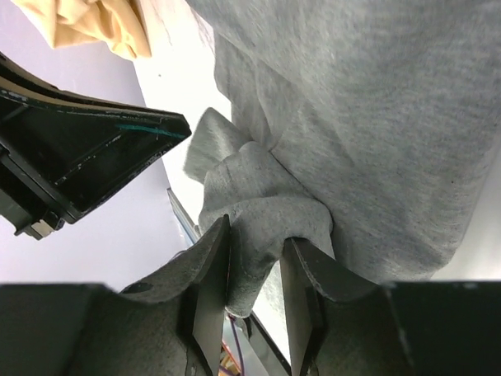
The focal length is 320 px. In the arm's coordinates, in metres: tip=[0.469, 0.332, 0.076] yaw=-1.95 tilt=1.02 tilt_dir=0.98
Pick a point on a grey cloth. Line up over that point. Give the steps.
Grey cloth: pixel (373, 91)
Going straight down, the gripper lands at: (313, 195)
Offset right in the image ≈ 0.019 m
Offset up in the image ≈ 0.063 m
Image right, in the arm's axes = (cos(yaw), sin(yaw)) = (cos(-1.95), sin(-1.95)) = (-0.370, -0.929)
Image up, in the arm's axes = (-sin(yaw), cos(yaw)) = (0.929, -0.370)
Move = offset right * image right + offset up * image up = 0.019 * (-0.370, -0.929) + 0.063 * (0.929, -0.370) = (0.051, -0.041) m
Goal = tip + move = (0.469, 0.332) + (0.051, -0.041) = (0.520, 0.291) m
Distance to move = sqrt(0.051^2 + (-0.041)^2) = 0.065 m
Lined up to begin with (within 0.02 m)? 0.065 >= 0.02, so no
